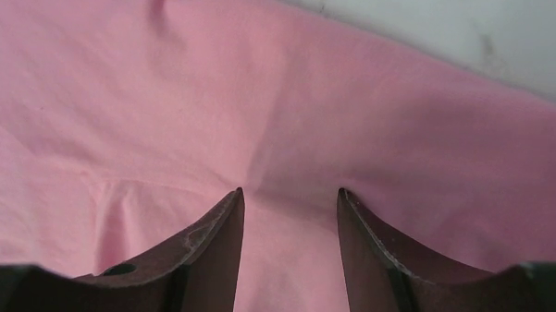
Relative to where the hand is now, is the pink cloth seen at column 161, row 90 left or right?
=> Left, that's it.
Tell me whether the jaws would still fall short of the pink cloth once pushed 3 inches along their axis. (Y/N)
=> N
